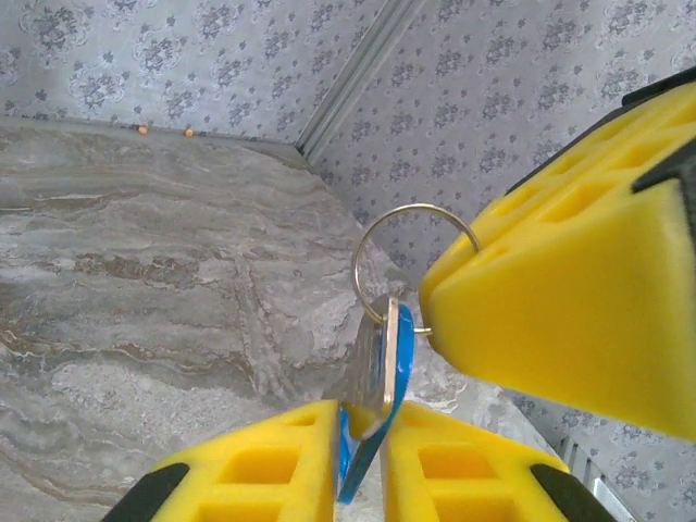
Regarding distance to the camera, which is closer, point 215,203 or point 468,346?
point 468,346

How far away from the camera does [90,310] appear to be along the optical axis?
0.365m

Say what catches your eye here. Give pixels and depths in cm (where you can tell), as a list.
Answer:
- thin metal keyring [419, 208]
- keys [381, 360]: 7.5 cm

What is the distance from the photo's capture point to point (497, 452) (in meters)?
0.067

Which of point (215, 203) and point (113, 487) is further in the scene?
point (215, 203)

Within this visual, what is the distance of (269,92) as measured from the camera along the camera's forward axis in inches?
28.60

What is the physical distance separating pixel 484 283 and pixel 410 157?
76.3 centimetres

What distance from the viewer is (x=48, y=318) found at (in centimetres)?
34.0

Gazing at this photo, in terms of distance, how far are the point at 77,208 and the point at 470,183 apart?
1.913 ft

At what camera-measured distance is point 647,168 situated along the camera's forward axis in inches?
2.39

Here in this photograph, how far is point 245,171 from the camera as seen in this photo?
26.39 inches

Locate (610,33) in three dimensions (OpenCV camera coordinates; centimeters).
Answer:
(36.6, -32.5, 60.1)

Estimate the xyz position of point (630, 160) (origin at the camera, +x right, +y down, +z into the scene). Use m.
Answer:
(0.044, -0.016, 0.068)

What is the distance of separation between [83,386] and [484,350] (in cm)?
34.9

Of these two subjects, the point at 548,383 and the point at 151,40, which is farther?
the point at 151,40

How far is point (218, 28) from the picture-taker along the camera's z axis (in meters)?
0.569

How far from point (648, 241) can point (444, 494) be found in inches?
1.65

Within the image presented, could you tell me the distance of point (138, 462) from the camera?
1.011 feet
